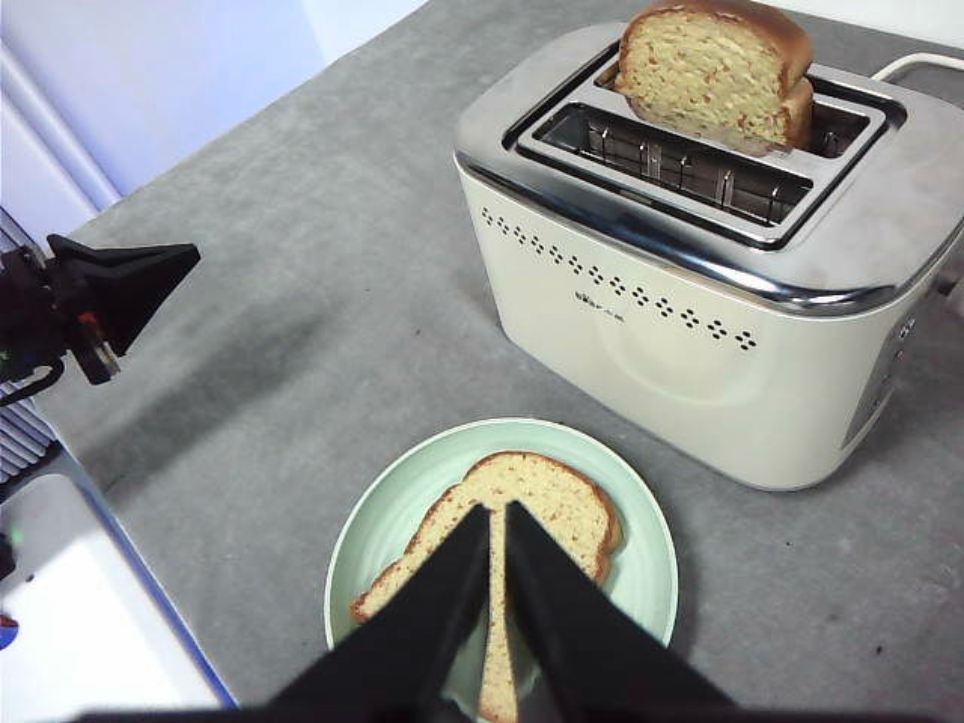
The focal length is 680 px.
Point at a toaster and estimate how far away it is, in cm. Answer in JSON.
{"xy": [663, 318], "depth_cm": 33.0}
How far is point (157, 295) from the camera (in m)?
0.451
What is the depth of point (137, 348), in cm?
59.3
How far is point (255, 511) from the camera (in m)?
0.470
